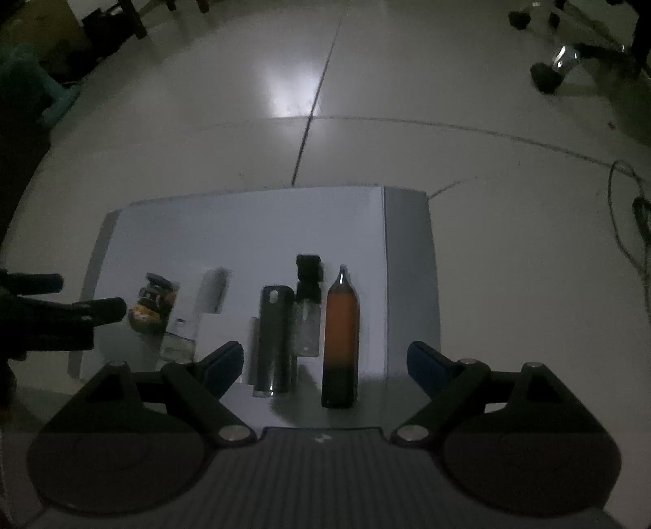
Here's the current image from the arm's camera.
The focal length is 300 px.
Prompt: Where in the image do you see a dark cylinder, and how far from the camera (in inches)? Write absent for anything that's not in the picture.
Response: (274, 337), 9.9 inches

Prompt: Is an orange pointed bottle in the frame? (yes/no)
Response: yes

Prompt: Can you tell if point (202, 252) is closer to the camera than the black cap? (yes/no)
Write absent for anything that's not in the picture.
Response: no

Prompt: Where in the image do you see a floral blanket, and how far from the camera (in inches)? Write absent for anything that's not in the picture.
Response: absent

